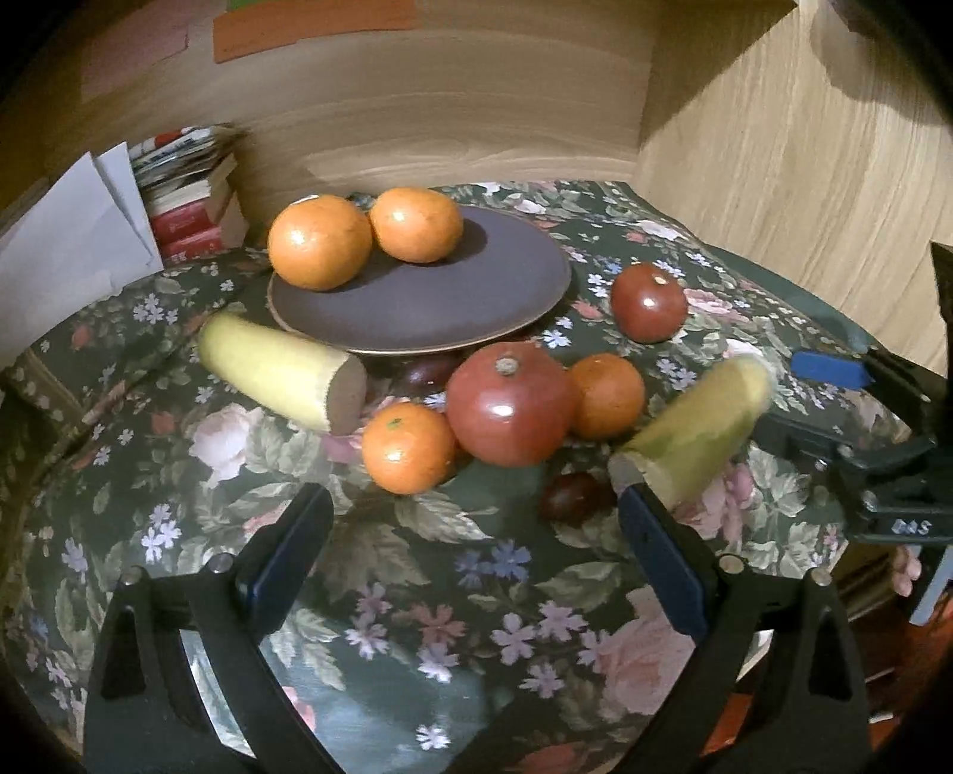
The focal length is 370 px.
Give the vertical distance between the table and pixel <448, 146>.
approx. 5.2 cm
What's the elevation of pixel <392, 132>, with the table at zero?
approx. 7.4 cm
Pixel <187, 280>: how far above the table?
approx. 1.7 cm
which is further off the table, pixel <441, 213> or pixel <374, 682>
pixel <441, 213>
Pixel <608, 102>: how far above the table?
approx. 13.2 cm
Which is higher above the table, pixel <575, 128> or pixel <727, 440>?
pixel <575, 128>
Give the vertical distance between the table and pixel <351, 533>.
approx. 0.0 cm
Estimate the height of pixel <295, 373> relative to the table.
approx. 2.1 cm
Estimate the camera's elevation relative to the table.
approx. 12.1 cm
